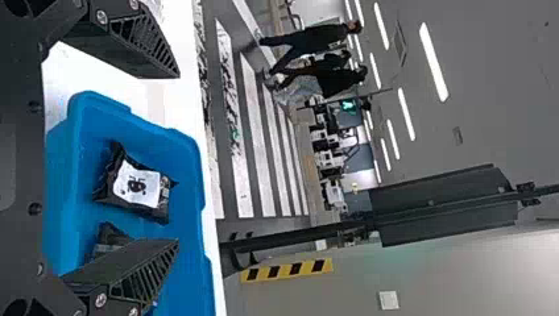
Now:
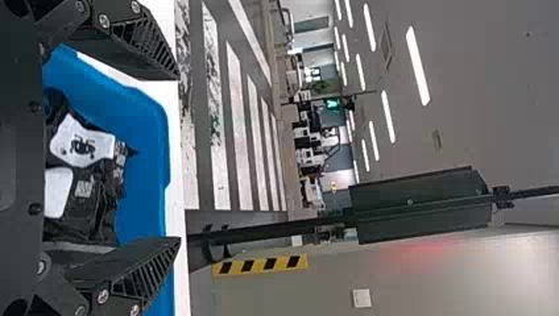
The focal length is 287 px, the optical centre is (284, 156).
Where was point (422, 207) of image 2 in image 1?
[444, 207]
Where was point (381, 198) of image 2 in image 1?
[401, 200]
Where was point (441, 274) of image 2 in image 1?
[469, 274]
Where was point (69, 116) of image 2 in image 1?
[124, 161]
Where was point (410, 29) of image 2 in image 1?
[423, 25]
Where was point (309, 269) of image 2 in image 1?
[334, 272]
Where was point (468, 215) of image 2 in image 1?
[492, 213]
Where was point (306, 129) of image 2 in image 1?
[323, 132]
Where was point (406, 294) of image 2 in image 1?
[434, 295]
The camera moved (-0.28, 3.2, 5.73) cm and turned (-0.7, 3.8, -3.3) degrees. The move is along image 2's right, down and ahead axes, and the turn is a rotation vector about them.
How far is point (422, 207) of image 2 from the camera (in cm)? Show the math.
In image 1: (444, 207)
Lens distortion: small
Without the rotation = (444, 207) rotated by (0.7, -3.8, 3.3) degrees = (417, 210)
Disparity in x = 417 − 422 = -5 px, too small to triangulate
Depth by eye ≈ 149.7 cm
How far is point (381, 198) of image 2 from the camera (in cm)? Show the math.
In image 1: (401, 200)
Lens distortion: small
Without the rotation = (401, 200) rotated by (0.7, -3.8, 3.3) degrees = (377, 201)
Disparity in x = 377 − 381 = -4 px, too small to triangulate
Depth by eye ≈ 160.5 cm
